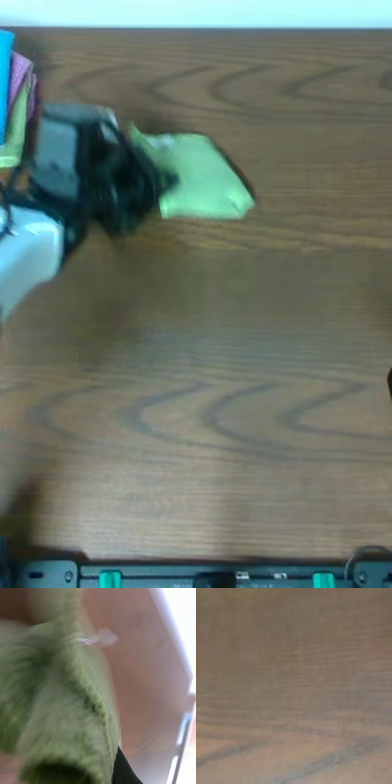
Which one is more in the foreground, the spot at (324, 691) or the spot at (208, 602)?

The spot at (324, 691)

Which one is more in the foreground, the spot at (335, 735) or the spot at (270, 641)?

The spot at (335, 735)

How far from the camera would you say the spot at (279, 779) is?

~31.0 cm

